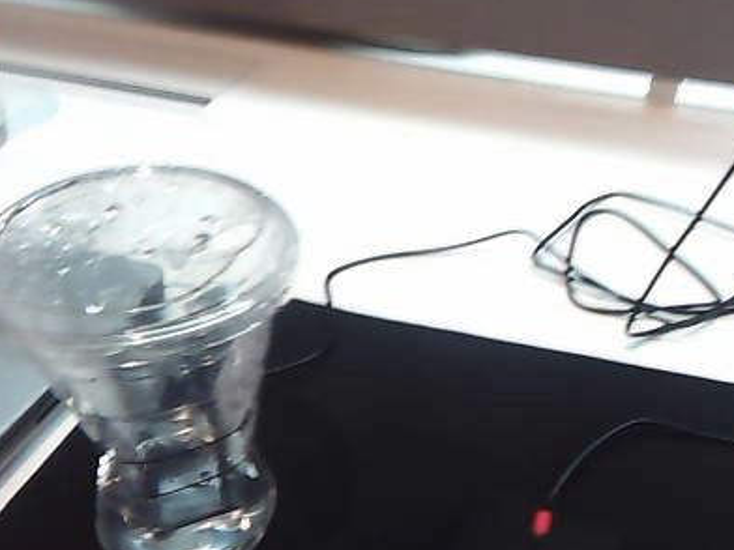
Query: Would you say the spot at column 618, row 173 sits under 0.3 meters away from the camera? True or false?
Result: False.
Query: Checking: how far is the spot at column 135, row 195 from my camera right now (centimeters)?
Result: 27.2 centimeters.
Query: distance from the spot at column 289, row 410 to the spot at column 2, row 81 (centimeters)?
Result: 44.9 centimeters.
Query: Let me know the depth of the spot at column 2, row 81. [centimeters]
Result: 68.8 centimeters.
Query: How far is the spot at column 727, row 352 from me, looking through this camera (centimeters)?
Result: 40.8 centimeters.
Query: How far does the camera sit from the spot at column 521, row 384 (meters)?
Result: 0.386 meters.
